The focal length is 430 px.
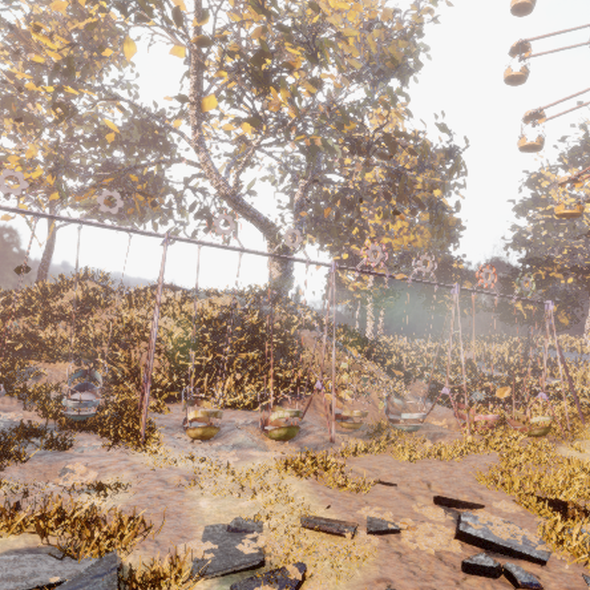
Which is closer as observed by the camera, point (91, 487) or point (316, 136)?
point (91, 487)

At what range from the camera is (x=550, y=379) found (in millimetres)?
38984

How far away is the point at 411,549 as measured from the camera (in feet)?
25.7

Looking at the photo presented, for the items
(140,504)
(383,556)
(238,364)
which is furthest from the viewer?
(238,364)

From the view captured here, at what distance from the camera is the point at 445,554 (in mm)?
7771

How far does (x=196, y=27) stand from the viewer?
915 inches

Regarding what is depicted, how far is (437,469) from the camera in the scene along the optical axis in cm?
1256

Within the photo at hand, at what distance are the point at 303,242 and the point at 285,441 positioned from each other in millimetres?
46277

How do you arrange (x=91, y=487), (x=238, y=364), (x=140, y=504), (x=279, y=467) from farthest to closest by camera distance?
(x=238, y=364) > (x=279, y=467) > (x=91, y=487) > (x=140, y=504)

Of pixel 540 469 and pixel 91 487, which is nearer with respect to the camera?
pixel 91 487

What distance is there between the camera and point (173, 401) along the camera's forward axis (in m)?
17.9

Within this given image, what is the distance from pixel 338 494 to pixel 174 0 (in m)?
24.1

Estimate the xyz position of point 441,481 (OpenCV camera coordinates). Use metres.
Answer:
(4.04, 5.12, 11.57)

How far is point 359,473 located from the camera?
37.9 ft

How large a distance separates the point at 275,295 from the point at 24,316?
1522 centimetres

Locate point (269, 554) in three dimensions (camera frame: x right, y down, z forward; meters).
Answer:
(-0.42, 4.37, 7.24)

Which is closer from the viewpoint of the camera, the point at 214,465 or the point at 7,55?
the point at 214,465

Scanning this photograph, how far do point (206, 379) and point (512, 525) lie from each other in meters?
12.2

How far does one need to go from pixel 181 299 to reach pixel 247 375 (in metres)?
7.61

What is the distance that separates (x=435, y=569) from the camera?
23.8ft

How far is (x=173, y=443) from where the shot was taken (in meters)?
12.5

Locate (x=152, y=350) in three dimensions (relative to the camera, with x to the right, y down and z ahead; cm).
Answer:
(-417, 162, 1270)

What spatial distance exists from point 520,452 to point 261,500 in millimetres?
10820
